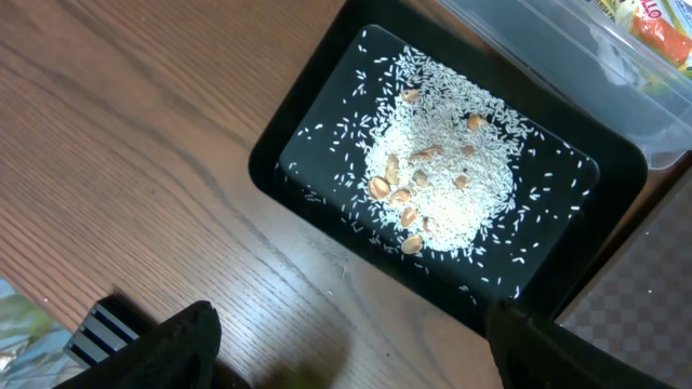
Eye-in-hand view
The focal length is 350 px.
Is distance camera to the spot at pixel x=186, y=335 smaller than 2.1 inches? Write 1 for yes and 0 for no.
0
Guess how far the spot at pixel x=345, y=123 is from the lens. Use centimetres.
31.8
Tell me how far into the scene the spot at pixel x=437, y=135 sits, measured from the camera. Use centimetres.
31.1
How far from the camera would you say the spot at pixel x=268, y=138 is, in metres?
0.295
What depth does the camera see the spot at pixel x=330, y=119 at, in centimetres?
31.9
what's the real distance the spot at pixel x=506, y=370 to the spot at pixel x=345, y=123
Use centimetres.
26.4
